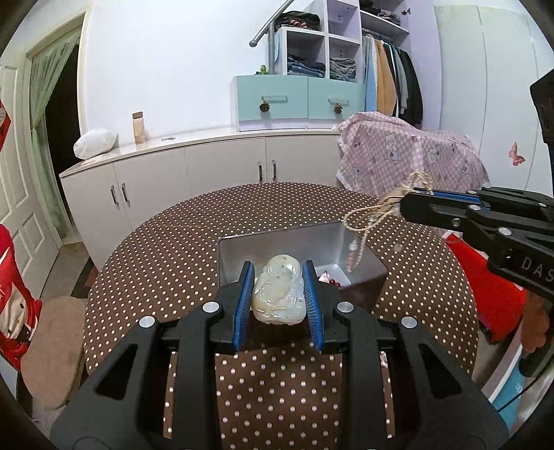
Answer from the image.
### Range to point (x=380, y=287)?
(A) 6.5 in
(B) 1.8 in
(C) 0.9 in
(D) 3.4 in
(A)

### Would you say point (x=107, y=286) or point (x=259, y=80) is farther from the camera?
(A) point (x=107, y=286)
(B) point (x=259, y=80)
(B)

### Point (x=115, y=307) vs point (x=158, y=94): is the first one nearer the camera?
(A) No
(B) Yes
(B)

### What is the depth value of point (x=189, y=131)?
(A) 95.6 in
(B) 47.5 in
(B)

